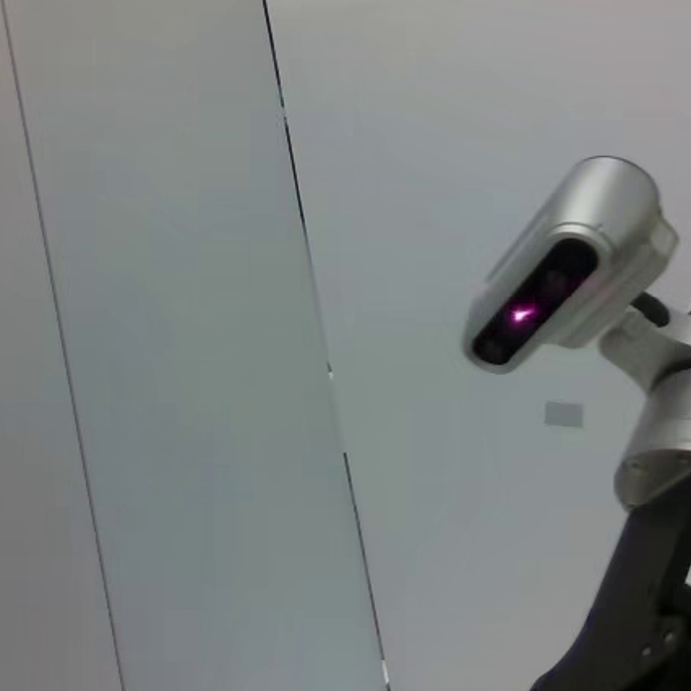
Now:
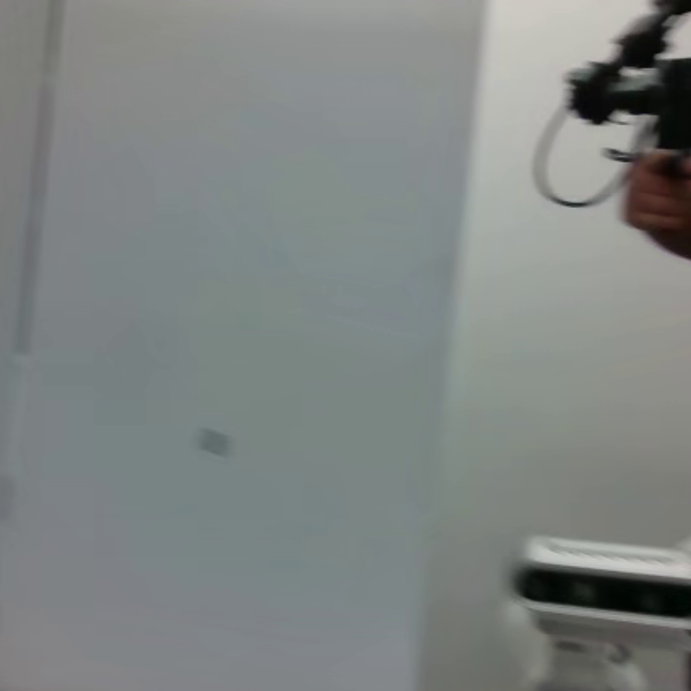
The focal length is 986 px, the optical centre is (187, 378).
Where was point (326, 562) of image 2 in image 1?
out of view
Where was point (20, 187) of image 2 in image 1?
[291, 209]
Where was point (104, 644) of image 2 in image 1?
[496, 649]
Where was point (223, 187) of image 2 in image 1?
[501, 145]
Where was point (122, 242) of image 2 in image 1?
[407, 233]
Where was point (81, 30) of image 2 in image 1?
[314, 37]
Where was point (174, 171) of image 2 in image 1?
[444, 145]
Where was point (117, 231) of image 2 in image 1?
[399, 223]
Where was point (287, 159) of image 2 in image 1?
[568, 93]
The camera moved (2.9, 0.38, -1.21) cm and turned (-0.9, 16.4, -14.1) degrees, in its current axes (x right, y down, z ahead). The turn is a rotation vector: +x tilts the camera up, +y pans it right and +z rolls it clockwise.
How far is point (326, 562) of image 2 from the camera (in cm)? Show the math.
Same point in image 1: out of view, so can't triangulate
Estimated depth ≈ 87.7 cm
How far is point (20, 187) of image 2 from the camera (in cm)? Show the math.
Same point in image 1: (291, 209)
Lens distortion: small
Corrected for the turn = (291, 209) rotated by (0.9, -16.4, 14.1) degrees = (50, 188)
Disparity in x = 50 - 20 = 30 px
Pixels from centre = 50 - 187 = -137 px
Depth = (focal length * move right - pixels from centre * move ahead) / disparity = (986 * 2.9 - (-137) * (-1.21)) / 30 = (2859.4 - 165.77) / 30 = 2693.63 / 30 = 89.8 cm
